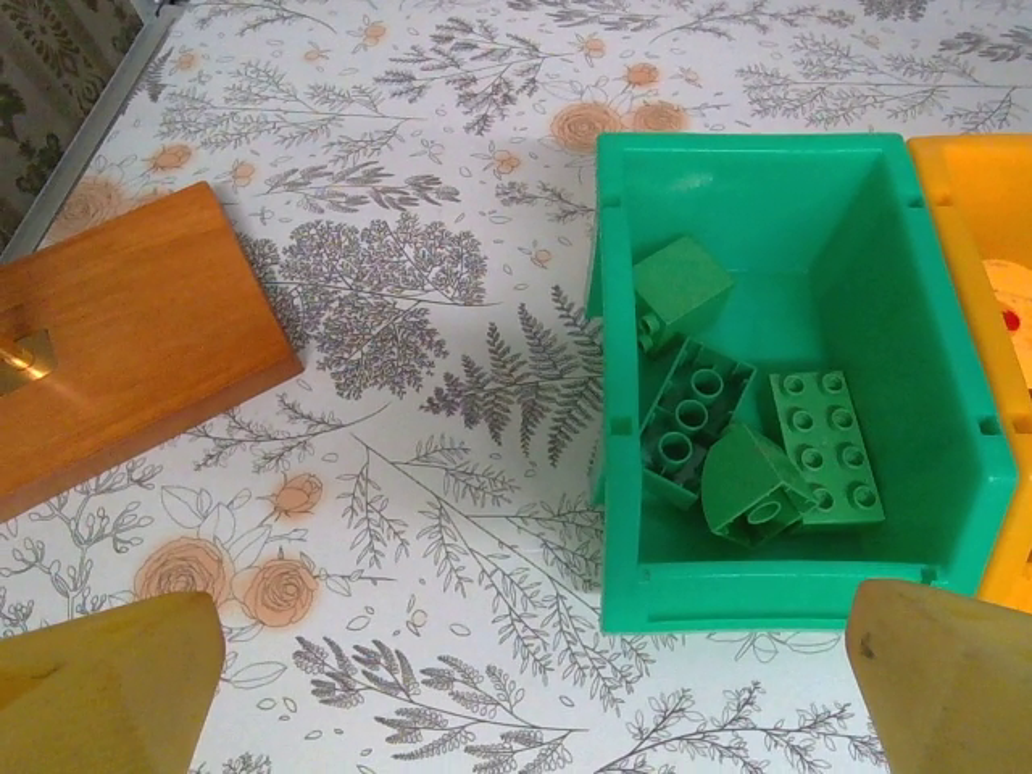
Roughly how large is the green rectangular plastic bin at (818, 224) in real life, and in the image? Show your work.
True size ≈ 18.2 cm
Opposite edges: (797, 135), (806, 627)
Size in the image = √((806 - 797)² + (627 - 135)²) = 492 px
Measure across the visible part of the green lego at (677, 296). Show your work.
True size ≈ 3.8 cm
Opposite edges: (654, 254), (696, 330)
Size in the image = √((696 - 654)² + (330 - 254)²) = 87 px
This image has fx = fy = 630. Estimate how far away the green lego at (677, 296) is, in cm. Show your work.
Distance from the camera = focal length · true size / size in the image = 630 · 3.8 / 87 = 27.5 cm
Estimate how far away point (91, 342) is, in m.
0.28
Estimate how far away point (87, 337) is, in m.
0.28
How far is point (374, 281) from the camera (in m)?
0.31
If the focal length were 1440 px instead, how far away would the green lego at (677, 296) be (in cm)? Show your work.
Distance from the camera = focal length · true size / size in the image = 1440 · 3.8 / 87 = 62.9 cm
